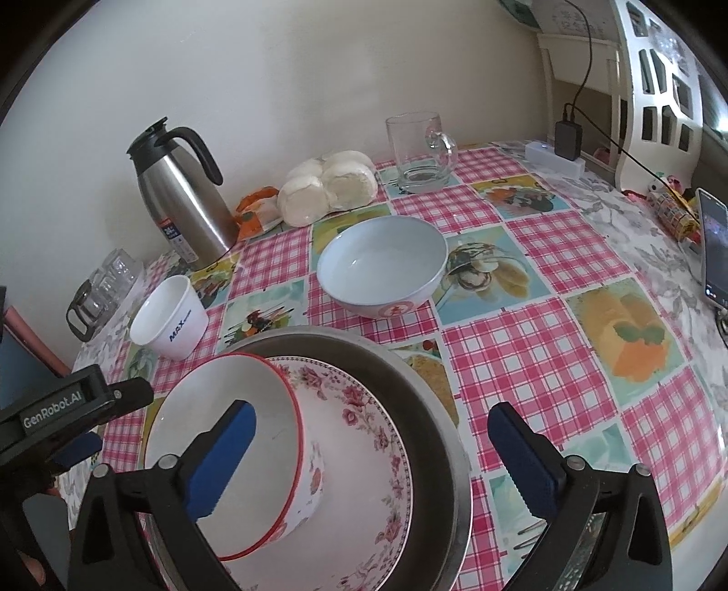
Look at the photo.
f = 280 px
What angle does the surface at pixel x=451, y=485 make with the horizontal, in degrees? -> ~13°.
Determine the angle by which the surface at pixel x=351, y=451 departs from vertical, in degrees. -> ~83°.
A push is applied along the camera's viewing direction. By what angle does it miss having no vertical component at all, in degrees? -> ~45°.
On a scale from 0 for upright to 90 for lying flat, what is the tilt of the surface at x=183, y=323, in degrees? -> ~12°.
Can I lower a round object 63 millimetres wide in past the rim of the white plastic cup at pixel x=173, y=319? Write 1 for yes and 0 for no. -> 1
